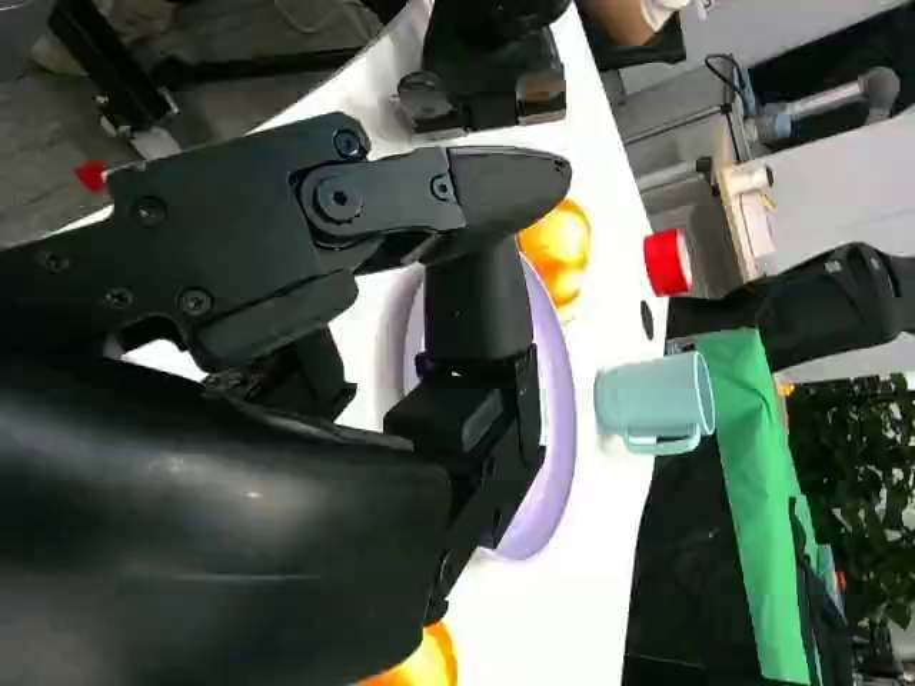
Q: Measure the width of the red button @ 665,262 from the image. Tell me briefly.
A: The red button @ 665,262: about 5.7 cm.
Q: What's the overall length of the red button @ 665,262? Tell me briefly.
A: About 9.4 cm.
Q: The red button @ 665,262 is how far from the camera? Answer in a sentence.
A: I'd say 77.4 cm.
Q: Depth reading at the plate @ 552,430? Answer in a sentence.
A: The depth is 40.8 cm.
